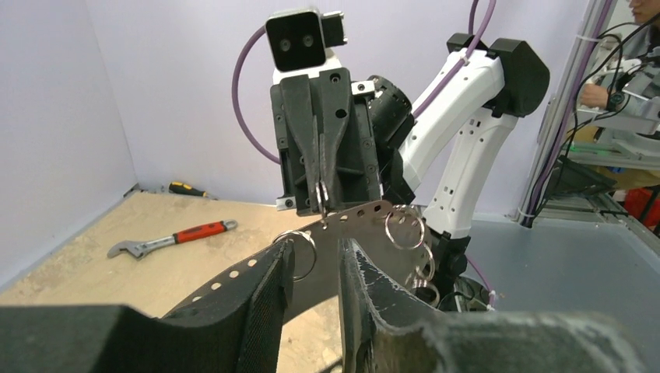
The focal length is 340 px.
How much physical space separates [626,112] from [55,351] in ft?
2.968

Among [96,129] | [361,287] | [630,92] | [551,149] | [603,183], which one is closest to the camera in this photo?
[361,287]

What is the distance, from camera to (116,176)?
867 mm

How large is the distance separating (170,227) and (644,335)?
0.921 meters

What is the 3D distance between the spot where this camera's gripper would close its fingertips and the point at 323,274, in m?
0.025

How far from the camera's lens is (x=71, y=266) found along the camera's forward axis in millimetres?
639

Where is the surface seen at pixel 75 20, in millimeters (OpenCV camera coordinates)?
(-558, -362, 709)

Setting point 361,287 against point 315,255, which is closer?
point 361,287

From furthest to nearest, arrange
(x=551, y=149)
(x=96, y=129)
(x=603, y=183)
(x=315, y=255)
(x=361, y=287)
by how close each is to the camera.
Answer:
1. (x=603, y=183)
2. (x=96, y=129)
3. (x=551, y=149)
4. (x=315, y=255)
5. (x=361, y=287)

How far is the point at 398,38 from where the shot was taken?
2.219ft

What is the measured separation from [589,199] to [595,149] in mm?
362

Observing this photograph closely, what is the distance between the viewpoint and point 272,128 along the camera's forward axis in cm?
81.0

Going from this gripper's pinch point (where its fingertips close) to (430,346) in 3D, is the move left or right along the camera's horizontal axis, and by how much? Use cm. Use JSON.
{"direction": "right", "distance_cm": 1.8}

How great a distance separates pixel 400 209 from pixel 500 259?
0.624 m

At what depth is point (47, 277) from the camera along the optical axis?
610 mm

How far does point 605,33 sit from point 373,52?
42.2cm

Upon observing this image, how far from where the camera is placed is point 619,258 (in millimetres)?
714

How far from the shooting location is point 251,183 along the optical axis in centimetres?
90.1

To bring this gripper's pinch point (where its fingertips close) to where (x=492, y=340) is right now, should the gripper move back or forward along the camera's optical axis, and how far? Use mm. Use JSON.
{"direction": "back", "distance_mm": 116}

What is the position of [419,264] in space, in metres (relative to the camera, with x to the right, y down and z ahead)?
(0.044, 0.040, 0.177)

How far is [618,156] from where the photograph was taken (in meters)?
1.159

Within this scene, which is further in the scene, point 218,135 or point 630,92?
point 218,135

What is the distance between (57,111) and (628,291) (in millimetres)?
1189

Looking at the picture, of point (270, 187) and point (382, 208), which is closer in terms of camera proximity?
point (382, 208)

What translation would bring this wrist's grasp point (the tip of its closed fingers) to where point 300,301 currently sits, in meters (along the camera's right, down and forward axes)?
(-0.009, 0.031, 0.018)

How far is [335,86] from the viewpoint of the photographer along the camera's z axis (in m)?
0.231

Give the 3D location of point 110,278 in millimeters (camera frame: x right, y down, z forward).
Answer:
(-418, 166, 615)
